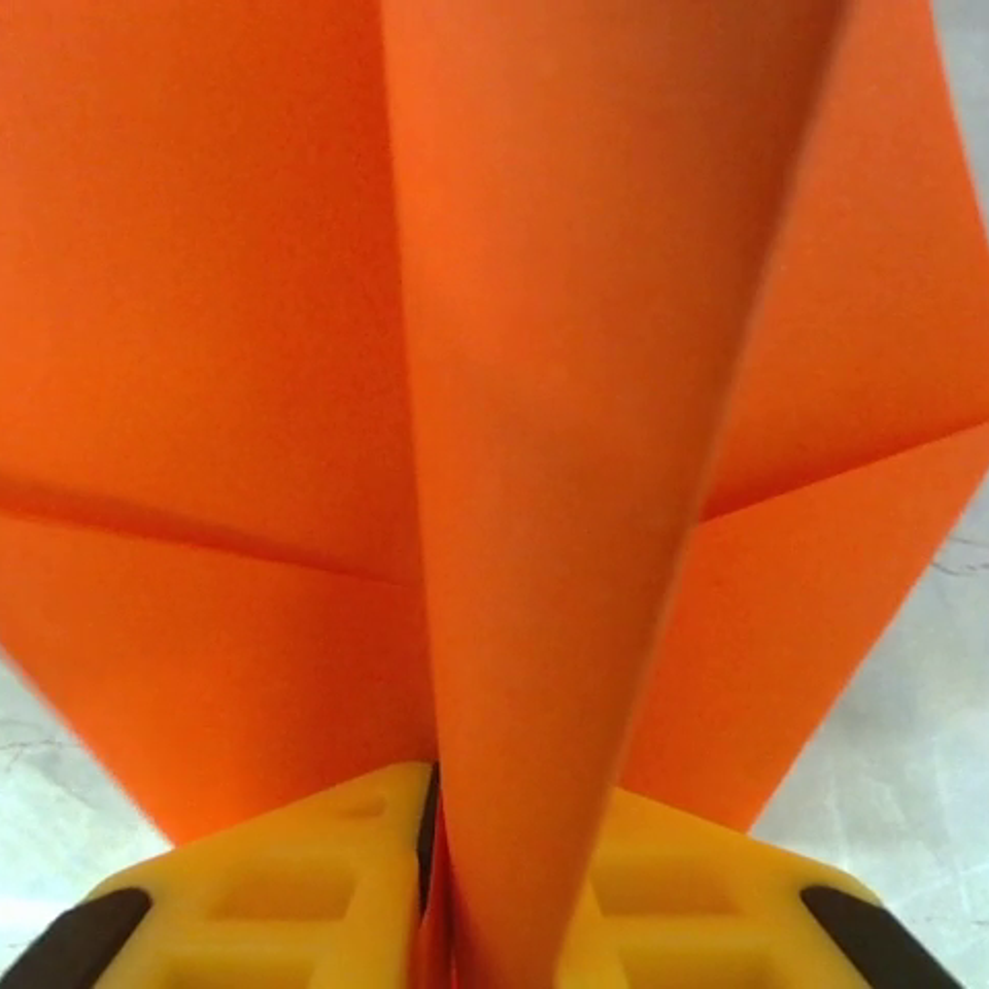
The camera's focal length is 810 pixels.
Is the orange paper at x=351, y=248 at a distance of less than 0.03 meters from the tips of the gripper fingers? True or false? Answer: False
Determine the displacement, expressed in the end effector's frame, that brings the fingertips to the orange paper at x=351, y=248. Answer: 0.012 meters left; 0.060 meters up; 0.010 meters forward
